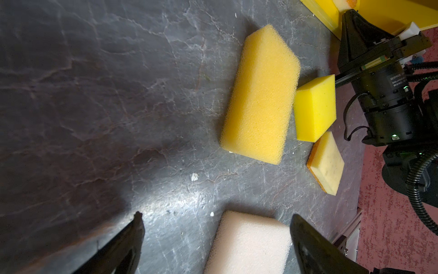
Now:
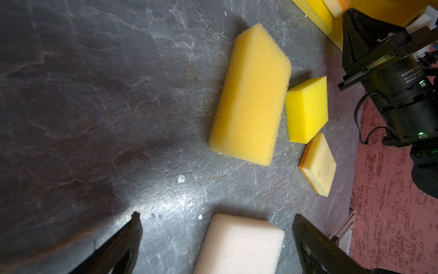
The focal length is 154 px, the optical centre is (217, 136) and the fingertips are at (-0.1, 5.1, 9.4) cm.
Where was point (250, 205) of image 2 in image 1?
[259, 203]
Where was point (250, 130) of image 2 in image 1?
[260, 129]
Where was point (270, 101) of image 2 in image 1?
[280, 101]
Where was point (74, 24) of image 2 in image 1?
[97, 31]
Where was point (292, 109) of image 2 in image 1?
[300, 108]
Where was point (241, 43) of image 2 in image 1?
[251, 44]
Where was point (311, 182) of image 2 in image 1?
[318, 180]
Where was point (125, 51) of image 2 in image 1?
[143, 54]
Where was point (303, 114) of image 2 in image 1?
[311, 113]
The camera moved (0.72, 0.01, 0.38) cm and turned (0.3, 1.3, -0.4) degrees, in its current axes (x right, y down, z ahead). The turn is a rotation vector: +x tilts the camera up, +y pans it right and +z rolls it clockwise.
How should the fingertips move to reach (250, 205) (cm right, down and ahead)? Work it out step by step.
Match in image 1: (259, 203)
Lens distortion: small
Corrected for the turn = (259, 203) rotated by (-0.3, -1.3, 0.4) degrees = (255, 204)
Parallax in x = 255 − 250 = 5 px, too small to triangulate
Depth by eye ≈ 19.3 cm
Right of the camera ≈ 4.2 cm
Down from the camera ≈ 8.1 cm
From the fingertips = (right, down, depth) − fingertips = (4.2, 8.1, 19.3) − (-0.1, 5.1, 9.4) = (4.3, 3.0, 9.9) cm
Between the fingers? no
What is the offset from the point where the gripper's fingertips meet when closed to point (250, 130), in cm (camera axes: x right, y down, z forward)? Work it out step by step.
Match in image 1: (260, 129)
Lens distortion: small
Corrected for the turn = (260, 129) rotated by (-0.3, -1.3, 0.4) degrees = (256, 130)
Parallax in x = 256 − 250 = 6 px, too small to triangulate
Depth by eye ≈ 14.2 cm
Right of the camera = (x − centre x) × depth / focal length = (250 − 217) × 14.2 / 154 = 3.0 cm
Down from the camera = (y − centre y) × depth / focal length = (130 − 136) × 14.2 / 154 = -0.6 cm
From the fingertips = (right, down, depth) − fingertips = (3.0, -0.6, 14.2) − (-0.1, 5.1, 9.4) = (3.1, -5.7, 4.8) cm
Between the fingers? no
